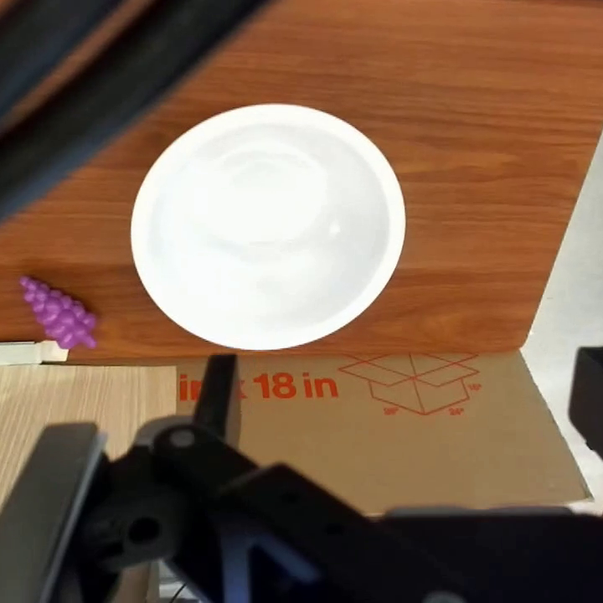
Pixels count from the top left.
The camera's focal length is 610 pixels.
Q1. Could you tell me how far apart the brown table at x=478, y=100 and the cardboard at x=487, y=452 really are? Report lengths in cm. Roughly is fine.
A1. Just about 31 centimetres.

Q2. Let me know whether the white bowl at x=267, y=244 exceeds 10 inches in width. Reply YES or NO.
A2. NO.

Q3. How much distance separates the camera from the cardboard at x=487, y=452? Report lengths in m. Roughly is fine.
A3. The camera is 0.57 metres from the cardboard at x=487, y=452.

